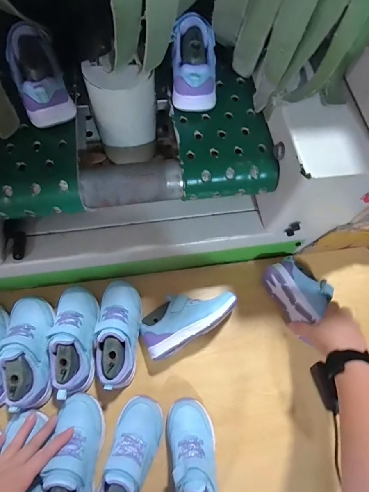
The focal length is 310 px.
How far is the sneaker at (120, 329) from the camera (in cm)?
53.3
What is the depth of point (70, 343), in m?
0.487
